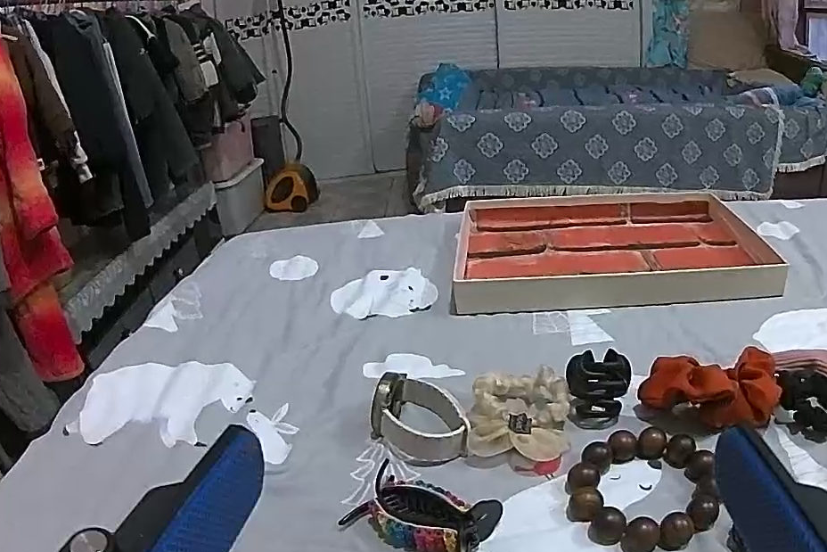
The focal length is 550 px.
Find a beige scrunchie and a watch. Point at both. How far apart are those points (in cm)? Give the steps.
Beige scrunchie: pixel (537, 398), depth ≈ 37.2 cm
Watch: pixel (398, 390), depth ≈ 38.1 cm
Offset in the image plane ≈ 9.7 cm
Depth offset = 38.1 - 37.2 = 0.9 cm
Straight-line distance = √(offset in the image plane² + depth offset²) = √(9.7² + 0.9²) = 9.7 cm
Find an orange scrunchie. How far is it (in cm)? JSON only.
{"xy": [741, 393], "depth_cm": 33.5}
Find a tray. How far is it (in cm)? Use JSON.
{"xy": [572, 252], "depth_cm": 62.8}
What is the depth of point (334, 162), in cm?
376.2
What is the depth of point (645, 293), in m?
0.51
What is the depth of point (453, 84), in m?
3.00
